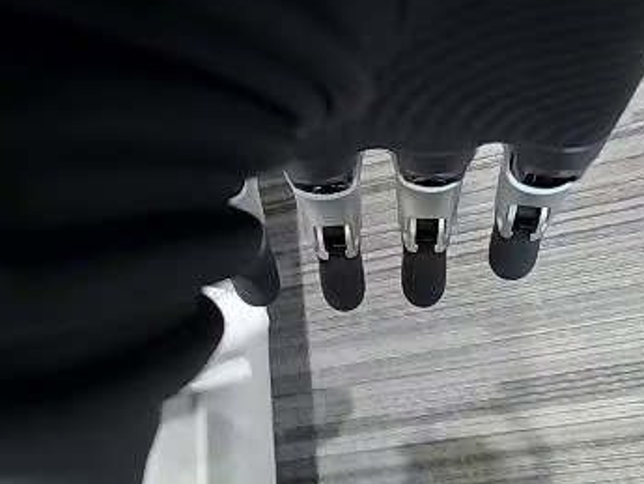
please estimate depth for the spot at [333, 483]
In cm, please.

About 63.0 centimeters from the camera.

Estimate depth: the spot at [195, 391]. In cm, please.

Looks like 30.0 centimeters.

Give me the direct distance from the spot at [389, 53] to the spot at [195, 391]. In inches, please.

That's roughly 10.2 inches.

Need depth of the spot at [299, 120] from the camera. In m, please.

Maybe 0.074 meters.

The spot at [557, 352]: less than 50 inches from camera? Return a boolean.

true

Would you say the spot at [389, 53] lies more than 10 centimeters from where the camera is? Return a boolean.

false

